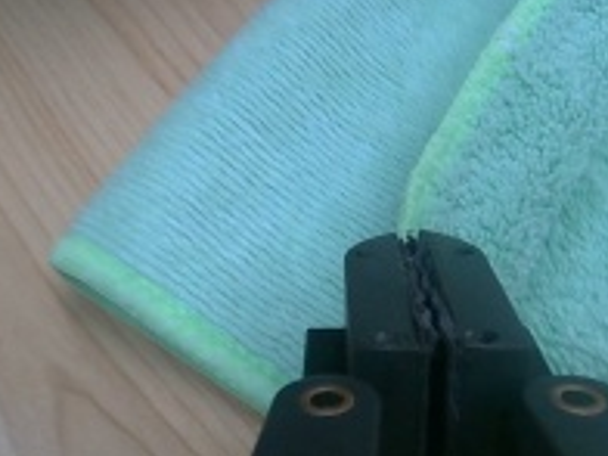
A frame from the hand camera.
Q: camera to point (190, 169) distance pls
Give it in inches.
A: I'd say 6.1 inches.
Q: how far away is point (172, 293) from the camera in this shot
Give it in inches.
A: The camera is 5.6 inches from point (172, 293).
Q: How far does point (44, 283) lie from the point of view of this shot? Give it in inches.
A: That's 6.1 inches.
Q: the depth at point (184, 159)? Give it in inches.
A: I'd say 6.1 inches.
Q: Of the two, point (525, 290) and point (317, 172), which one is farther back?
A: Probably point (317, 172).
